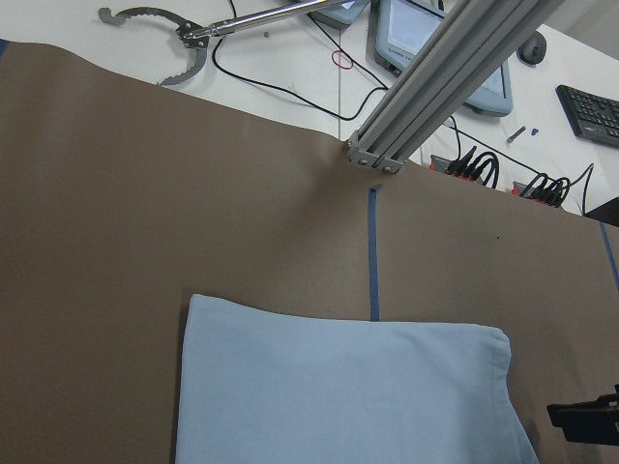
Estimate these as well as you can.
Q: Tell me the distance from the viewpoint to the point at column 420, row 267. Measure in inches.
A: 18.4 in
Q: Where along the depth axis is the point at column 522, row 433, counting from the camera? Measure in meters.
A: 0.447 m
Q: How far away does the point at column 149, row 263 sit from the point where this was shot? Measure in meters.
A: 0.355 m
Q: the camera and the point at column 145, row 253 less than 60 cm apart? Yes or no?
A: yes
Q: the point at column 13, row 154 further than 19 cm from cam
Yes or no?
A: yes
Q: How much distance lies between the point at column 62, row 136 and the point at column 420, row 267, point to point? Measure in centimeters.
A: 34.9 cm
